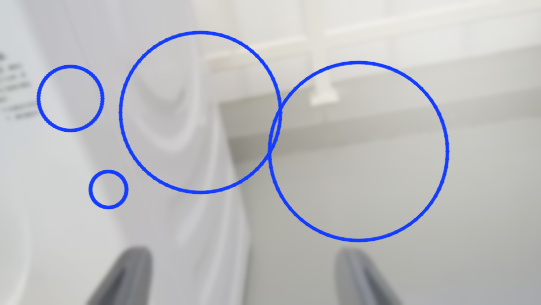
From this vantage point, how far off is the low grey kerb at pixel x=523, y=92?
Somewhere near 113.7 centimeters.
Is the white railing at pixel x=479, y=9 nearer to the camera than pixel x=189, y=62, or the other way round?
Looks like pixel x=189, y=62.
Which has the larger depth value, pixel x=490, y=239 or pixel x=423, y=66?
The more distant is pixel x=423, y=66.
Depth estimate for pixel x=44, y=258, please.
It's about 38.2 centimeters away.
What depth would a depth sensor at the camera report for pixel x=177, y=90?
The depth is 58.7 centimeters.
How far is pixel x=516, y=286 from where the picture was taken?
It's 70.3 centimeters away.
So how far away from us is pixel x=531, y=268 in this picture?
Approximately 73.1 centimeters.
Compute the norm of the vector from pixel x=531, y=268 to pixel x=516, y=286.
I'd say 4.9 centimeters.
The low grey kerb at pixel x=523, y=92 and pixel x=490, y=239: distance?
approx 47.6 centimeters
